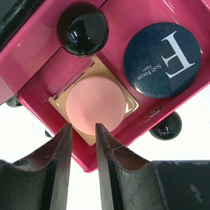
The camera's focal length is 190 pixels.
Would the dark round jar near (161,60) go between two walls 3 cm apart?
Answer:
No.
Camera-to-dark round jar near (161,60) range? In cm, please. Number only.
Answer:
16.1
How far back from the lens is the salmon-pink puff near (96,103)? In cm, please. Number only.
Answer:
17.6
